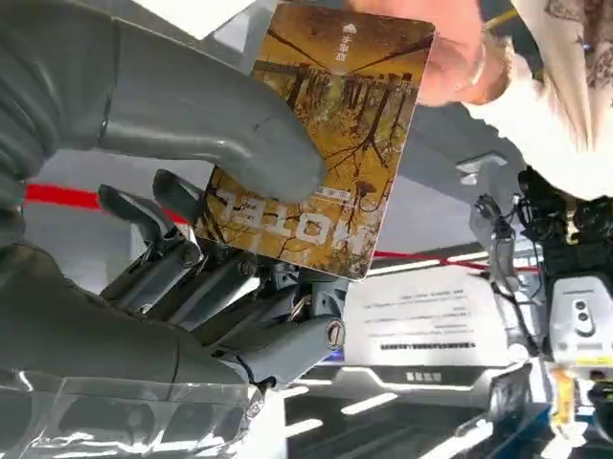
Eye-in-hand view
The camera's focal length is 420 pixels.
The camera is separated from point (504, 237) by 1.9 m.
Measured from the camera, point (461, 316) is 6.8 m away.
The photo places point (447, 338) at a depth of 6.8 m.
